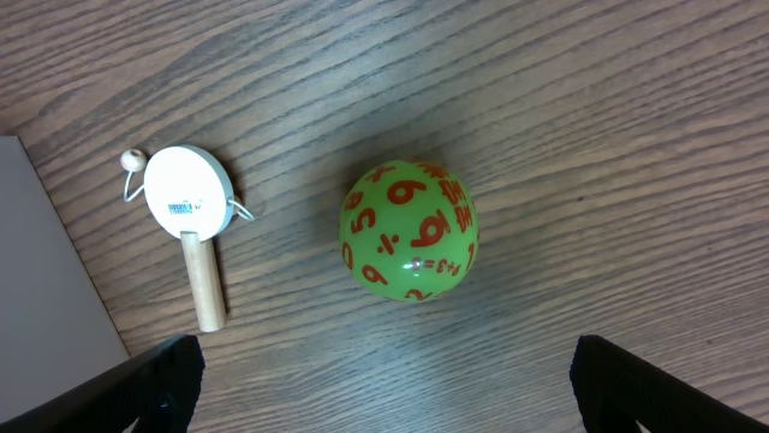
> Determine the physical width of the green numbered ball. Answer in mm.
To fit around the green numbered ball, the fingers should spread 59 mm.
> Looking at this photo, what's the depth of the wooden handle, in mm?
Looking through the camera, the wooden handle is about 206 mm away.
